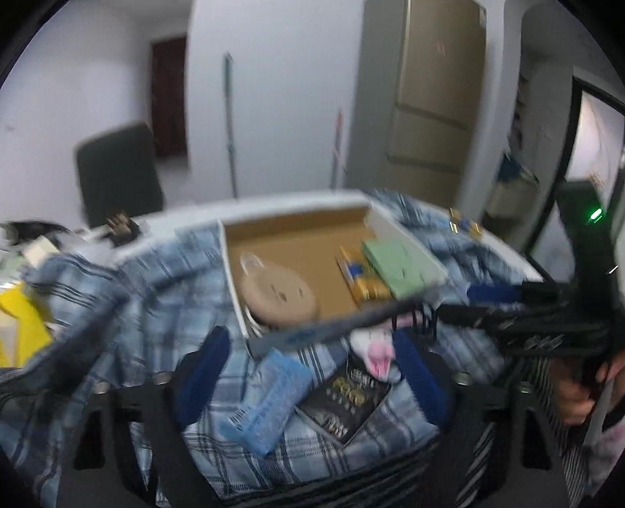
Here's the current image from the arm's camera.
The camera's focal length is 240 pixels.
[INFO] pixel <433, 246> z distance from camera: 34.5 cm
[INFO] depth at pixel <177, 277>: 26.0 cm
[INFO] pixel <152, 265> camera range: 25.8 cm
[INFO] pixel <177, 165> vs pixel <413, 68> closest: Pixel <413, 68>
[INFO] further back: pixel <177, 179> or pixel <492, 266>: Pixel <177, 179>
